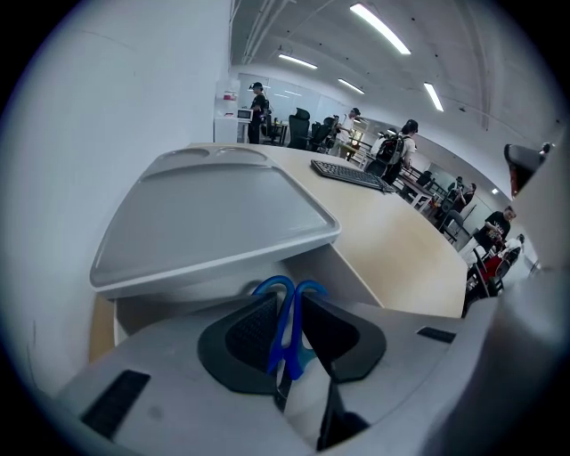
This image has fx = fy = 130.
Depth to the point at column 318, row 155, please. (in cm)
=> The camera sees the point at column 318, row 155 at a depth of 75.1 centimetres.
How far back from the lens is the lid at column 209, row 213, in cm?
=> The camera's distance to the lid at column 209, row 213 comes out to 9.5 centimetres.
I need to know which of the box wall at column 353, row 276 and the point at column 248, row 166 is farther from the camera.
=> Between the box wall at column 353, row 276 and the point at column 248, row 166, the one lying at greater depth is the point at column 248, row 166.
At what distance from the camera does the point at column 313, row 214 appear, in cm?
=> Along the camera's viewing axis, the point at column 313, row 214 is 12.5 centimetres out.
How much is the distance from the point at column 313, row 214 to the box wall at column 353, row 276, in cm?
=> Straight-line distance, the point at column 313, row 214 to the box wall at column 353, row 276: 6.5 centimetres.
